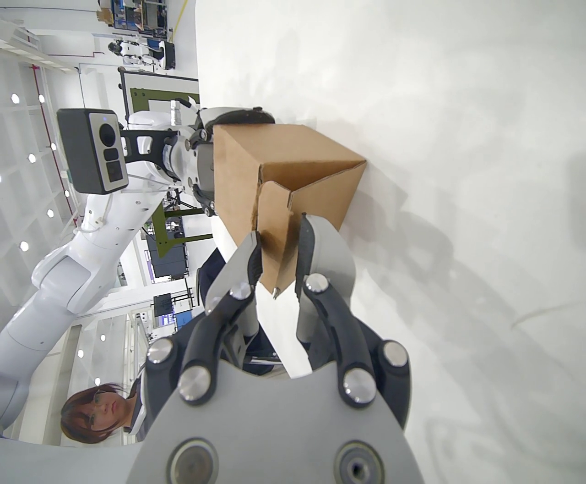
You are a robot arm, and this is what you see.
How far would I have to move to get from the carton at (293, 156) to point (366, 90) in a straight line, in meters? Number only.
0.07
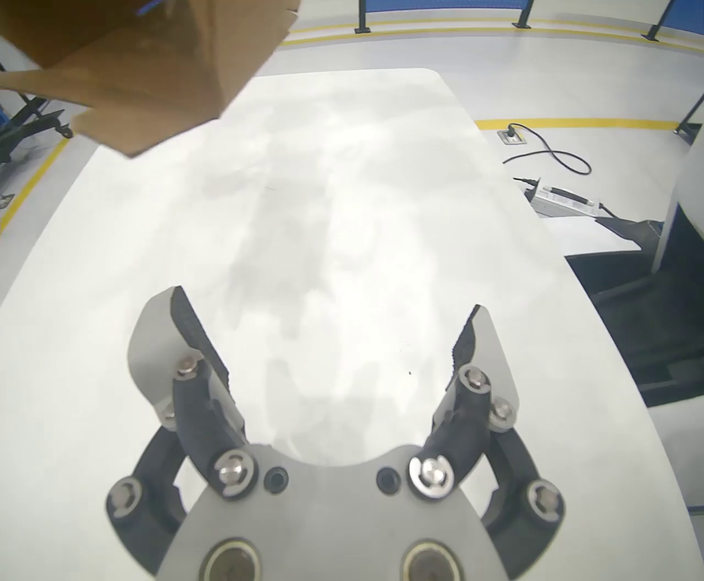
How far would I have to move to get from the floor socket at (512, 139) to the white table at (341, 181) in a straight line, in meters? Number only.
1.54
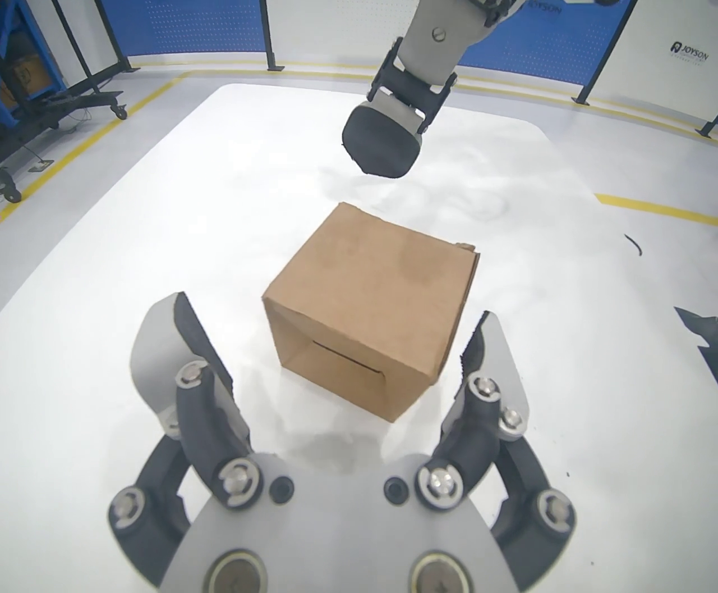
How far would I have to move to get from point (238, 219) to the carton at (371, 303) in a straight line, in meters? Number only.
0.21
